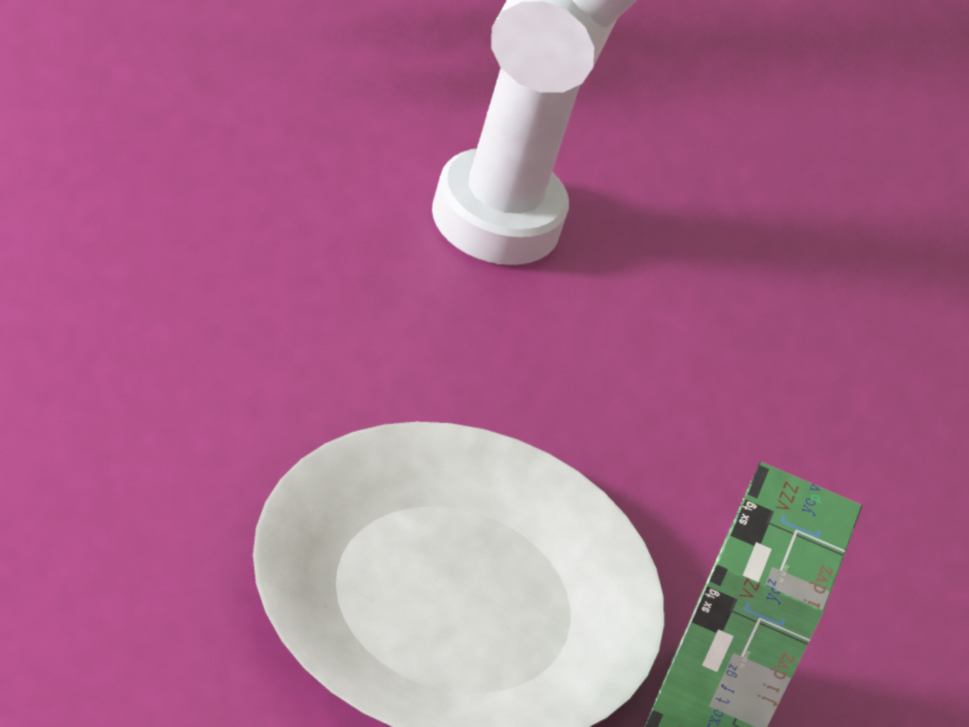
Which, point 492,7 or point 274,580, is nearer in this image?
point 274,580

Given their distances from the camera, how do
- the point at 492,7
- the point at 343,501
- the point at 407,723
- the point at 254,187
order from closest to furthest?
the point at 407,723 → the point at 343,501 → the point at 254,187 → the point at 492,7

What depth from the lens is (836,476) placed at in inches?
70.63

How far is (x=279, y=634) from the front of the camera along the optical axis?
5.103 feet

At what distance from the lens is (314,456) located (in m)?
1.664

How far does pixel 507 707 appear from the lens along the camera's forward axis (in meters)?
1.576

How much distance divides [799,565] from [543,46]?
0.439 metres

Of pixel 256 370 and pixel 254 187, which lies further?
pixel 254 187

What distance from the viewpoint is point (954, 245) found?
2002 millimetres

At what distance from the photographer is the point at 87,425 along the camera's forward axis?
1.672 m

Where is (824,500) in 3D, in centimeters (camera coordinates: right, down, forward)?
(19.7, 7.9, 152.0)

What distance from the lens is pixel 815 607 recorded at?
1459mm

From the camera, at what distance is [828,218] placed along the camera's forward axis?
199.1 cm

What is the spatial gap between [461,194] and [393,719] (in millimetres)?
465

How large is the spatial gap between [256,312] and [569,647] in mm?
332

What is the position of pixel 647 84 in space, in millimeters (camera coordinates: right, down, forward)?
(128, -218, 2058)

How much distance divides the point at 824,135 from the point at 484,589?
591 mm
